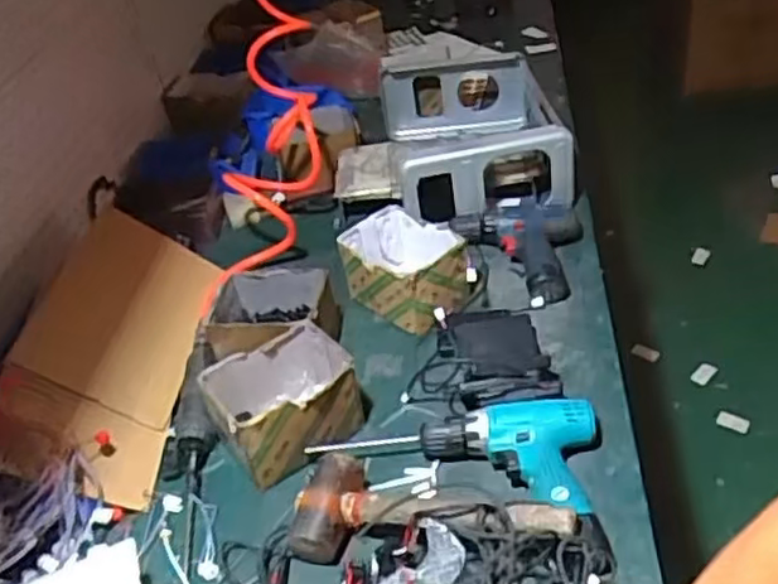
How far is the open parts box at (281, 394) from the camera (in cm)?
89.3
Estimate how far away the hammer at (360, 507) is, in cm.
77.7
